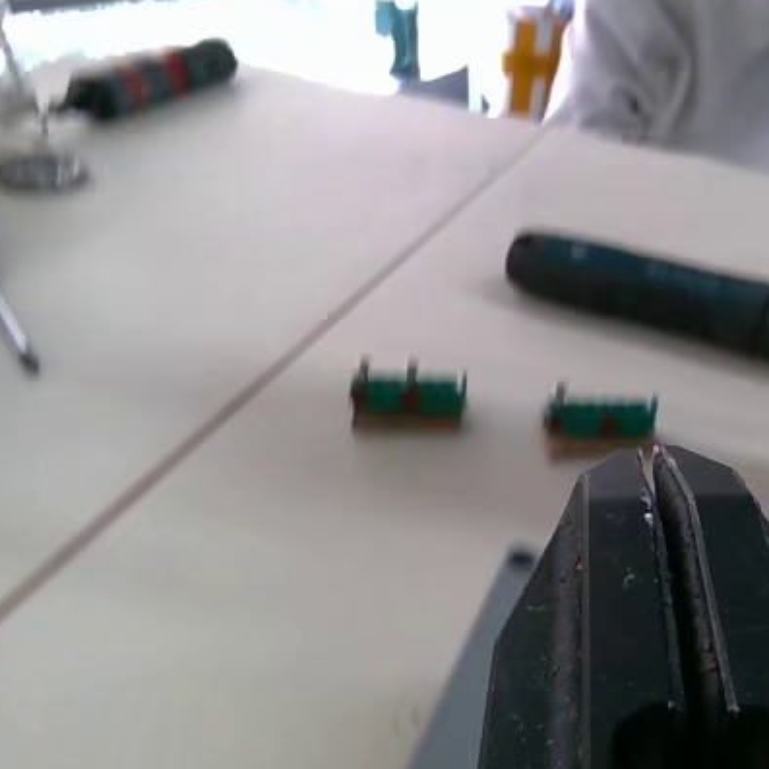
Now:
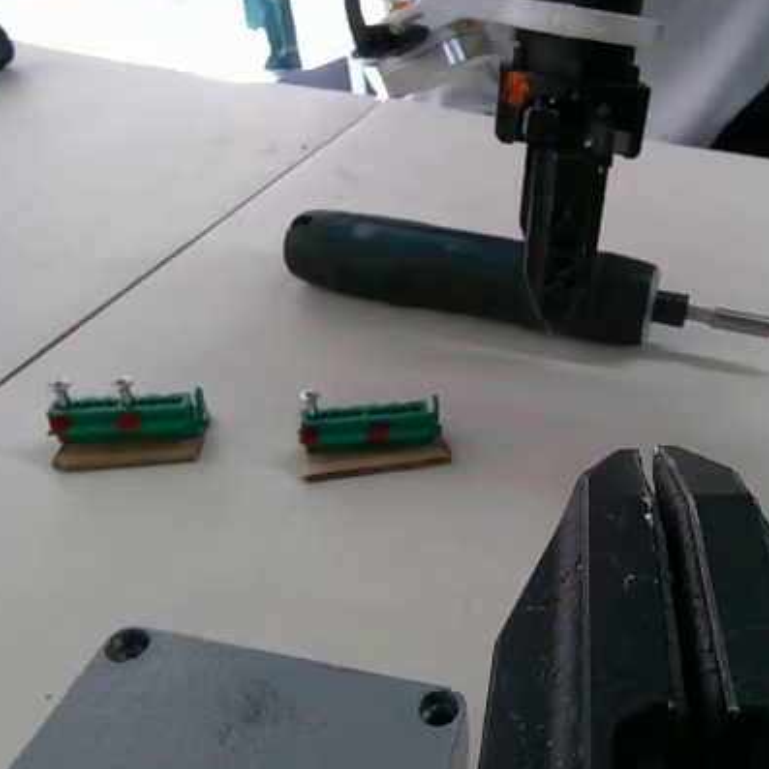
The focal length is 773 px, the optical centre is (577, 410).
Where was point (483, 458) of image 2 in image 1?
hidden
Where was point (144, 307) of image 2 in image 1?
[389, 302]
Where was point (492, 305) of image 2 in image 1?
[684, 323]
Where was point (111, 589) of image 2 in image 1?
[416, 530]
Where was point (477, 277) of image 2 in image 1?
[675, 299]
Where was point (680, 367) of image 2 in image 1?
out of view
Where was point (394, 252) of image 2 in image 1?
[604, 272]
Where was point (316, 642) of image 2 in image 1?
hidden
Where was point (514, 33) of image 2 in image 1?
moved
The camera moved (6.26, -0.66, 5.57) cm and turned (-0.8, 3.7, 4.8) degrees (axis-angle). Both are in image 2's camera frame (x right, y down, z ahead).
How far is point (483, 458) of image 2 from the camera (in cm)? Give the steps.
In image 1: hidden, so can't triangulate
Estimated depth ≈ 28.2 cm
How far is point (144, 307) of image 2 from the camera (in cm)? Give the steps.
In image 1: (389, 302)
Lens distortion: small
Without the rotation = (389, 302) rotated by (0.8, -3.7, -4.8) degrees = (326, 307)
Shift in x = 326 - 144 = 182 px
Pixels from centre = 326 - 577 = -251 px
Depth = (focal length · move right - pixels from centre · move ahead) / shift = (773 · 6.26 - (-251) · 5.57) / 182 = (4838.98 - (-1398.07)) / 182 = 6237.05 / 182 = 34.3 cm
